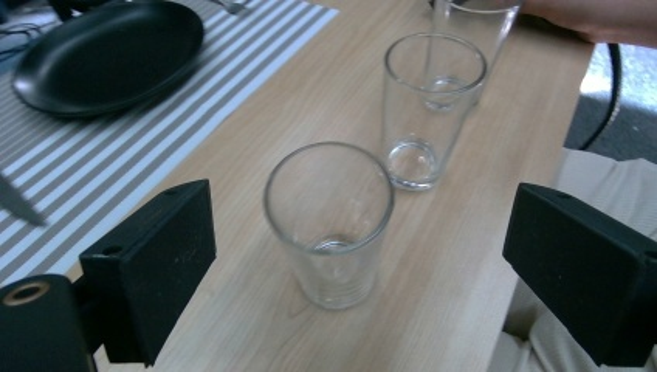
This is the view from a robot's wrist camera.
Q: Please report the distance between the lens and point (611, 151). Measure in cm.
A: 102.8cm
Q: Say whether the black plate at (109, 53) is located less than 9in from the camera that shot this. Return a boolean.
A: False
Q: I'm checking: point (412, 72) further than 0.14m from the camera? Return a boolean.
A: True
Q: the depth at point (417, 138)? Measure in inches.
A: 9.1in
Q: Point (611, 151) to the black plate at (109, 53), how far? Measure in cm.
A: 130.5cm
